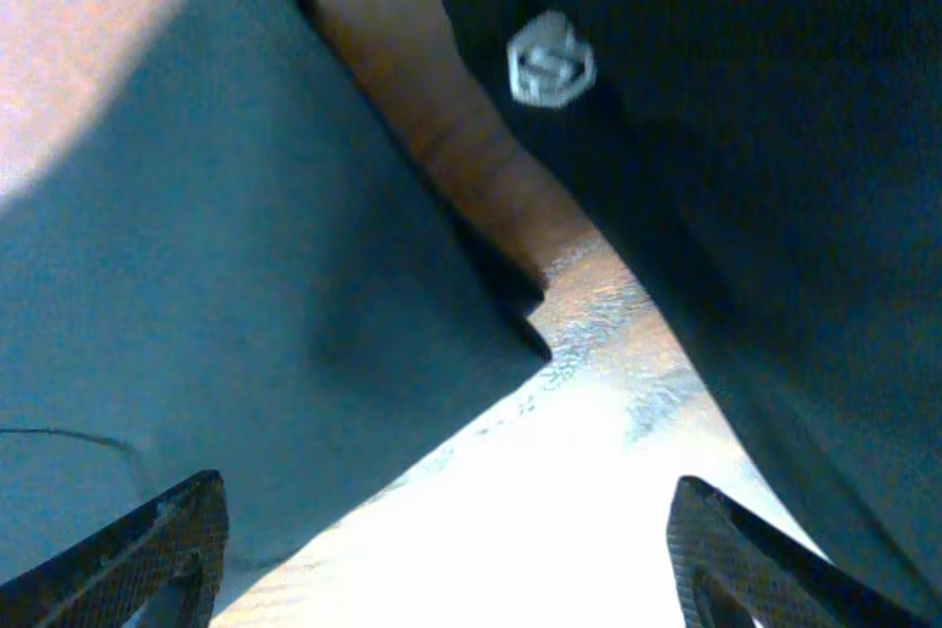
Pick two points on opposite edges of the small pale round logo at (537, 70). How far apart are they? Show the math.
Physical size ≈ 1.6 cm
Opposite edges: (511, 89), (579, 41)
Size in pixels = √((579 − 511)² + (89 − 41)²) = 83 px
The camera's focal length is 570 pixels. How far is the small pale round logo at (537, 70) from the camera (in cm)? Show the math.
Distance = focal length × physical size / size in pixels = 570 × 1.6 / 83 = 11.0 cm
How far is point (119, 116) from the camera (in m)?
0.161
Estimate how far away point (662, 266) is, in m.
0.117
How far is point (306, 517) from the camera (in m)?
0.170
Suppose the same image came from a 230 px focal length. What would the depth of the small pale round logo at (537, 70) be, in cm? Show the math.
Distance = focal length × physical size / size in pixels = 230 × 1.6 / 83 = 4.4 cm
